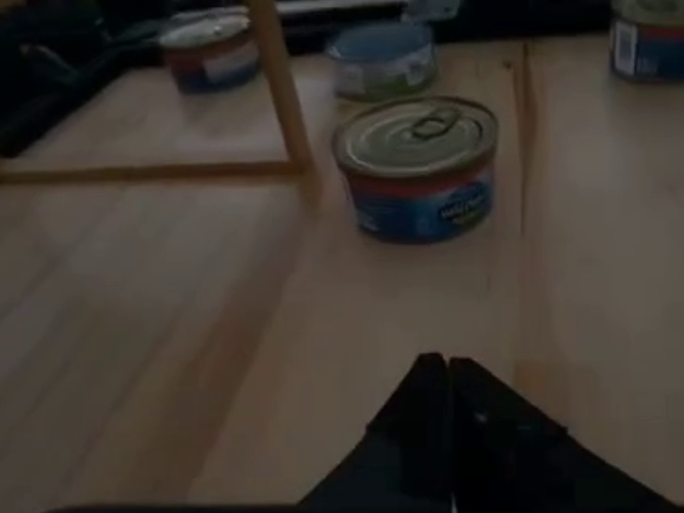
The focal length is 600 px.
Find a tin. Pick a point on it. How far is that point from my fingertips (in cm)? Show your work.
Where the fingertips would meet: at (458, 388), depth ~ 11.0 cm
Tin: at (418, 144), depth ~ 29.8 cm
Forward = object depth - fingertip depth = 29.8 - 11.0 = 18.8 cm
Right of the fingertips ~ -0.3 cm
Down from the fingertips ~ -8.9 cm
Distance = sqrt(forward**2 + right**2 + down**2) = sqrt(18.8**2 + (-0.3)**2 + (-8.9)**2) = 20.8 cm
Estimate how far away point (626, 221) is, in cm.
29.5
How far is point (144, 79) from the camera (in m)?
0.554
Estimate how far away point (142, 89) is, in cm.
53.6
